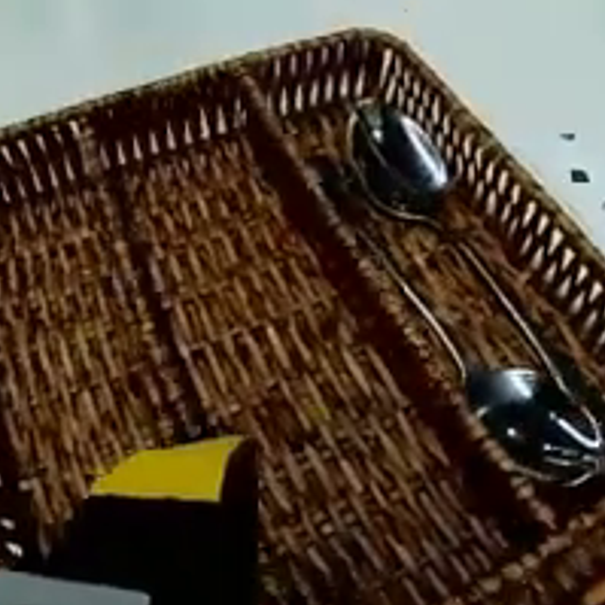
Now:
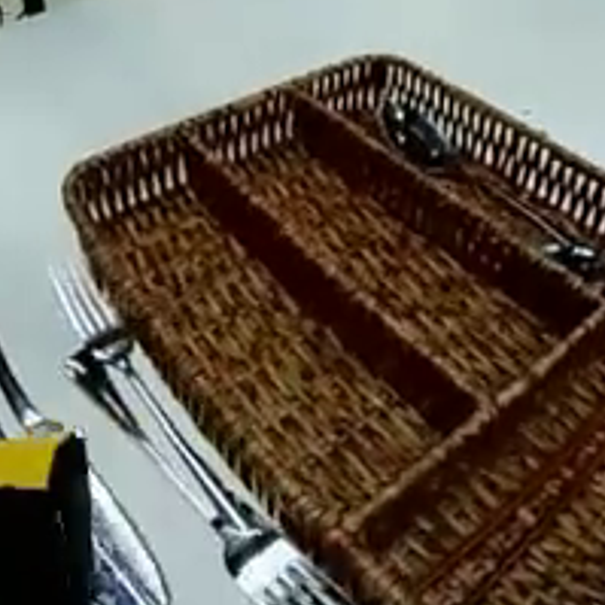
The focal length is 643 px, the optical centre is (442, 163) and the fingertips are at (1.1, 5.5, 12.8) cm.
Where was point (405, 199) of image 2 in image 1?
[339, 263]
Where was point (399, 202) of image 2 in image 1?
[336, 263]
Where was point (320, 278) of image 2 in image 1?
[183, 365]
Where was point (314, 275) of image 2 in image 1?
[178, 358]
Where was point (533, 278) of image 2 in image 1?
[459, 437]
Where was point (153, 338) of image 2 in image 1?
out of view
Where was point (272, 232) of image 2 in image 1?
[150, 281]
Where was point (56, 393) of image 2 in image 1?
out of view
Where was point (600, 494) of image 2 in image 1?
out of view
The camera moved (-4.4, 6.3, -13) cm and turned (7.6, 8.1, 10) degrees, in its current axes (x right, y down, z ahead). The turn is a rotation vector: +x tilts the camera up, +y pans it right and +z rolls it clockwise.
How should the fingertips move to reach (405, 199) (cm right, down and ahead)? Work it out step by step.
Same point in image 1: (339, 263)
Lens distortion: small
Without the rotation = (339, 263) rotated by (-7.6, -8.1, -10) degrees = (267, 383)
Parallax in y = 383 - 199 = 184 px
Pixels from centre = 383 - 163 = 220 px
Depth = (focal length × move down - pixels from centre × move ahead) / parallax = (643 × 6.3 - 220 × (-13)) / 184 = (4050.9 - (-2860)) / 184 = 6910.9 / 184 = 37.6 cm
Right of the camera = (x - centre x) × depth / focal length = (405 - 442) × 37.6 / 643 = -2.2 cm
Down from the camera = (y - centre y) × depth / focal length = (199 - 163) × 37.6 / 643 = 2.1 cm
From the fingertips = (right, down, depth) - fingertips = (-2.2, 2.1, 37.6) - (1.1, 5.5, 12.8) = (-3.3, -3.4, 24.8) cm
If I closed now, would that point be between the fingertips? no
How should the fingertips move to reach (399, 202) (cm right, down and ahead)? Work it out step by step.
Same point in image 1: (336, 263)
Lens distortion: small
Without the rotation = (336, 263) rotated by (-7.6, -8.1, -10) degrees = (263, 384)
Parallax in y = 384 - 202 = 182 px
Pixels from centre = 384 - 163 = 221 px
Depth = (focal length × move down - pixels from centre × move ahead) / parallax = (643 × 6.3 - 221 × (-13)) / 182 = (4050.9 - (-2873)) / 182 = 6923.9 / 182 = 38.0 cm
Right of the camera = (x - centre x) × depth / focal length = (399 - 442) × 38.0 / 643 = -2.5 cm
Down from the camera = (y - centre y) × depth / focal length = (202 - 163) × 38.0 / 643 = 2.3 cm
From the fingertips = (right, down, depth) - fingertips = (-2.5, 2.3, 38.0) - (1.1, 5.5, 12.8) = (-3.6, -3.2, 25.2) cm
If I closed now, would that point be between the fingertips? no
